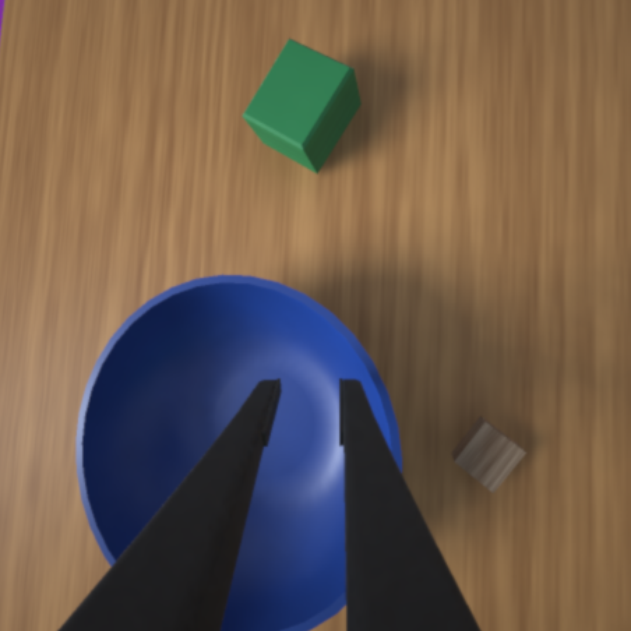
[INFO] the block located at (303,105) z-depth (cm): 13.4
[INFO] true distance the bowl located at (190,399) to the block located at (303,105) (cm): 14.4
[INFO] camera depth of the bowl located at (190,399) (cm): 16.5
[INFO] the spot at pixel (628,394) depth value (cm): 11.9
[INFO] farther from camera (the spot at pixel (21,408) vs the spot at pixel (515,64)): spot at pixel (21,408)
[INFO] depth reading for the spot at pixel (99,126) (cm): 19.5
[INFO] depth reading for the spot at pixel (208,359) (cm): 16.2
